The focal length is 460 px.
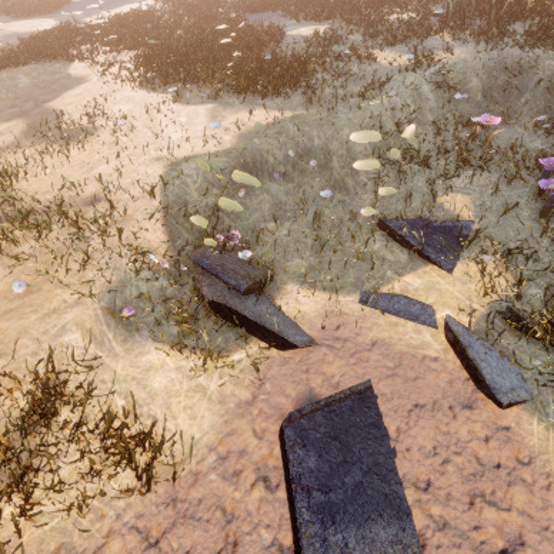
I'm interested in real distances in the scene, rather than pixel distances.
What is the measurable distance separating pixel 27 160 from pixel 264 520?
7.68 metres

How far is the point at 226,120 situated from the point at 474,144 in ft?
17.3

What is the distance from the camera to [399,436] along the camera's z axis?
5.39 meters

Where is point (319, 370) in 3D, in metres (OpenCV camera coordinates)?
(0.49, 1.11, 5.99)

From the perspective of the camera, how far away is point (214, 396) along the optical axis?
5.78 meters

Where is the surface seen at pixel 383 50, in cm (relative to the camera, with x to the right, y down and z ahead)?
(280, -600, 1163)

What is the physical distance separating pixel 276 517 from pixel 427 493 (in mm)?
1482

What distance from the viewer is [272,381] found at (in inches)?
232

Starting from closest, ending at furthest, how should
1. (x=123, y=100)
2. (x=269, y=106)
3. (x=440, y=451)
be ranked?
1. (x=440, y=451)
2. (x=269, y=106)
3. (x=123, y=100)

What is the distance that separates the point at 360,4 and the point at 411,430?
1420 cm

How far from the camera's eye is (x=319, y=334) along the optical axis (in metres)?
6.39

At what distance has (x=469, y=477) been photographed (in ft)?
16.7

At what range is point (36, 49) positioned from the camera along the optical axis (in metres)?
13.9

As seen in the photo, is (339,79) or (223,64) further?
(223,64)

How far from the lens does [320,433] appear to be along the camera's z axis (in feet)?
17.5

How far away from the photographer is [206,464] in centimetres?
520

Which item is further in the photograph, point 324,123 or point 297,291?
point 324,123

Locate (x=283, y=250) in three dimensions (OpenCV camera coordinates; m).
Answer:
(0.08, -0.48, 7.65)

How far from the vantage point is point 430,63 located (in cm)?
1038

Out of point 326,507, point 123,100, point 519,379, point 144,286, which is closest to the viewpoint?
point 326,507

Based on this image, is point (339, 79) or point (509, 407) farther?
point (339, 79)

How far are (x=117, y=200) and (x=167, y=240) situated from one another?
3.85 feet

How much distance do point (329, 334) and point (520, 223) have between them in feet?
13.0
